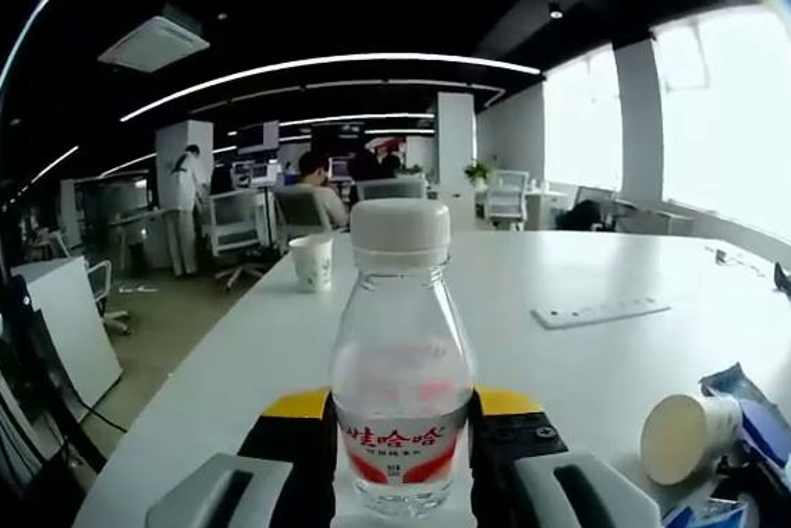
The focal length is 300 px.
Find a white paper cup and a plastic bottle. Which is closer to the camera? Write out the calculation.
White paper cup: pixel (312, 250), depth ≈ 44.3 cm
Plastic bottle: pixel (401, 375), depth ≈ 9.0 cm
Compare the depths: 9.0 < 44.3
Closer: plastic bottle
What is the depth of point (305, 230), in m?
1.98
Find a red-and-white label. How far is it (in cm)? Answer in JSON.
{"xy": [393, 452], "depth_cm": 9.1}
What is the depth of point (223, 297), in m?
2.23
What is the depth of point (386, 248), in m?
0.09
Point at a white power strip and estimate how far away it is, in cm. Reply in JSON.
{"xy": [553, 318], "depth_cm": 35.7}
